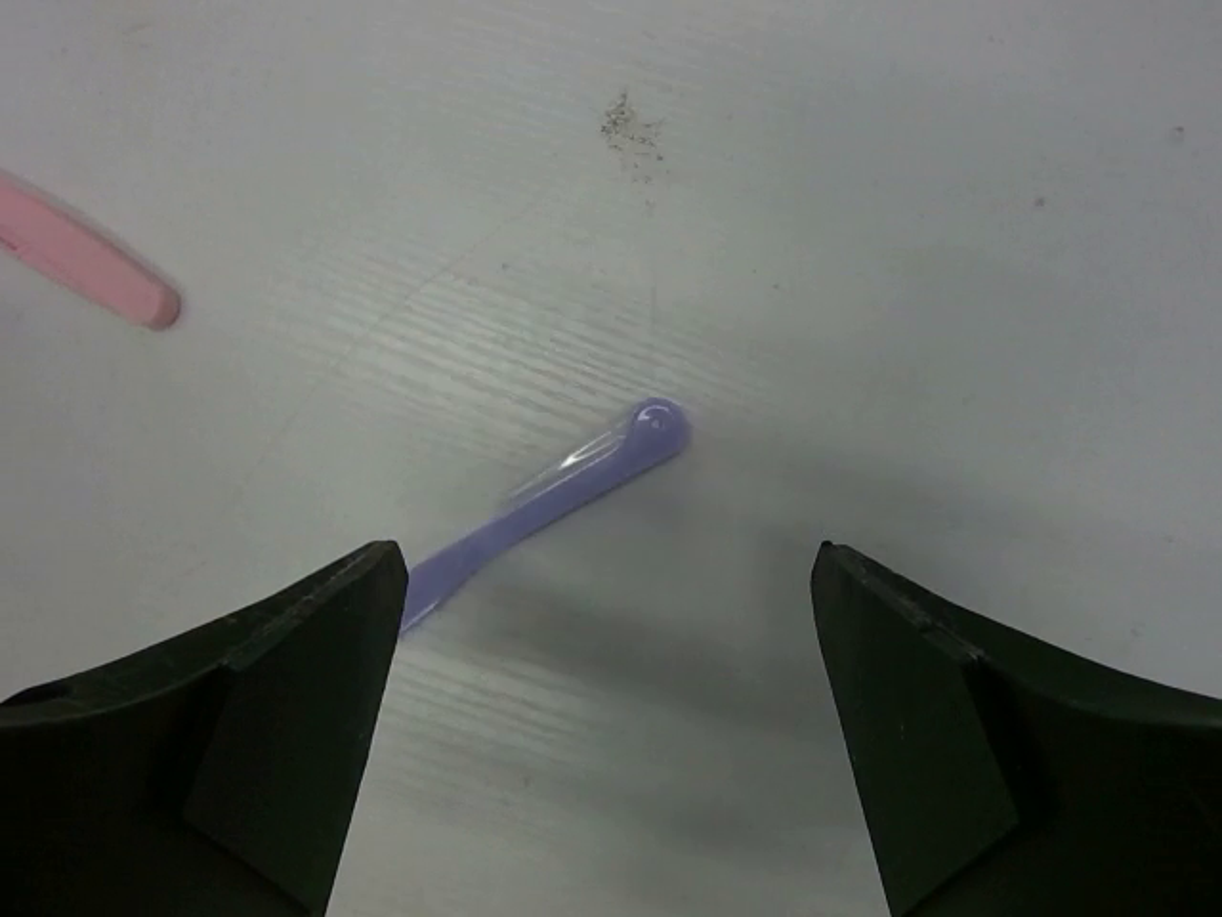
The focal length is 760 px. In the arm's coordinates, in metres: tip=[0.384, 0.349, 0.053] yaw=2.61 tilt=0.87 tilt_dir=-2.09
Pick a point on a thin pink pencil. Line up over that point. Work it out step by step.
Thin pink pencil: pixel (77, 258)
Going straight down, the gripper lands at: (611, 539)
Error right in the image ≈ -0.139 m
Error up in the image ≈ 0.074 m
Image right, in the arm's axes = (cos(yaw), sin(yaw)) = (cos(2.61), sin(2.61)) = (-0.862, 0.507)
Image up, in the arm's axes = (-sin(yaw), cos(yaw)) = (-0.507, -0.862)
Move = error right × image right + error up × image up = -0.139 × (-0.862, 0.507) + 0.074 × (-0.507, -0.862) = (0.082, -0.134) m
Target = tip + move = (0.384, 0.349) + (0.082, -0.134) = (0.466, 0.215) m
Distance to move = √(0.082² + (-0.134)²) = 0.157 m
Lined up to begin with (within 0.02 m)? 0.157 ≥ 0.02, so no
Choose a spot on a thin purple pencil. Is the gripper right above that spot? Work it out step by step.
Thin purple pencil: pixel (554, 499)
Going straight down, the gripper lands at: (611, 539)
Error right in the image ≈ -0.014 m
Error up in the image ≈ 0.010 m
Image right, in the arm's axes = (cos(yaw), sin(yaw)) = (cos(2.61), sin(2.61)) = (-0.862, 0.507)
Image up, in the arm's axes = (-sin(yaw), cos(yaw)) = (-0.507, -0.862)
Move = error right × image right + error up × image up = -0.014 × (-0.862, 0.507) + 0.010 × (-0.507, -0.862) = (0.007, -0.016) m
Target = tip + move = (0.384, 0.349) + (0.007, -0.016) = (0.391, 0.333) m
Distance to move = √(0.007² + (-0.016)²) = 0.017 m
Lined up (within 0.02 m)? 0.017 < 0.02, so yes
